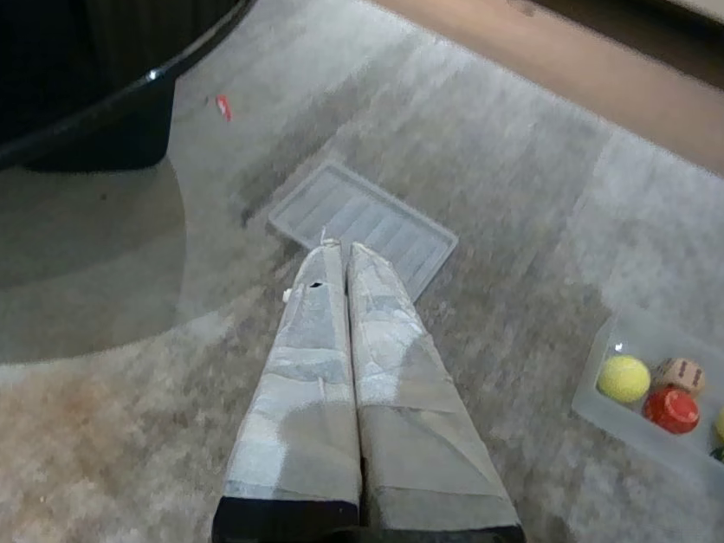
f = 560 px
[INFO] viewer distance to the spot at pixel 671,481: 0.804 meters
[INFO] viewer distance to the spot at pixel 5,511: 0.580 meters
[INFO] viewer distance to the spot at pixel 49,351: 0.695 meters
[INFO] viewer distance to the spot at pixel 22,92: 0.371 meters
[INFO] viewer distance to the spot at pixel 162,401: 0.695 meters
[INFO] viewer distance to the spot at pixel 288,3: 1.263 meters
